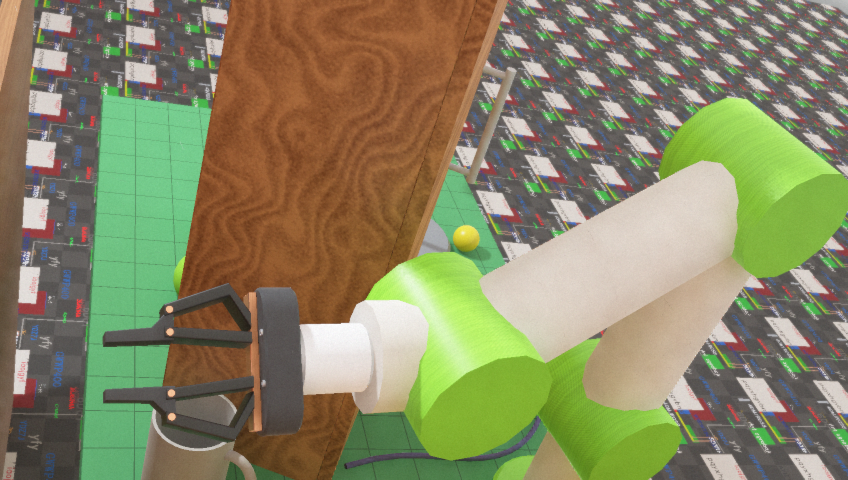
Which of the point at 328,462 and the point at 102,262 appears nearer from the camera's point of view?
the point at 328,462

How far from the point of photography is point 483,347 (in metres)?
0.630

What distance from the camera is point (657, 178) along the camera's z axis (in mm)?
3481

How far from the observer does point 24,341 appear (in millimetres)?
1958

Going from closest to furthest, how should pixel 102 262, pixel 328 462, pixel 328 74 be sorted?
pixel 328 74
pixel 328 462
pixel 102 262

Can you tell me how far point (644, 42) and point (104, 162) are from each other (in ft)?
12.672

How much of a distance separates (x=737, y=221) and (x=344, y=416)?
0.419 meters

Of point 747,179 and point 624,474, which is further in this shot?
point 624,474

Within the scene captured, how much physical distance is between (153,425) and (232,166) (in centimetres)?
24.6

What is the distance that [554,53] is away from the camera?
4.234m

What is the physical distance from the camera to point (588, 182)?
3.293 m

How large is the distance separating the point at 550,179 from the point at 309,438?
7.875 feet

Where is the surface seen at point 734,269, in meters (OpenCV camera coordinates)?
(0.260, 0.025, 0.776)

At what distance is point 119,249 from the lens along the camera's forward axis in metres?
1.179

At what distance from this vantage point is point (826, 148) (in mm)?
4248

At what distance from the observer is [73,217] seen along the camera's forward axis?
2330 millimetres

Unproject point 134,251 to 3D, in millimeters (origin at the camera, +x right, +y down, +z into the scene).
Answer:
(-370, 15, 1184)

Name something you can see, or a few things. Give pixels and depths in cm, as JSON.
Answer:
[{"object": "ball", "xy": [466, 238], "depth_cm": 137.3}]
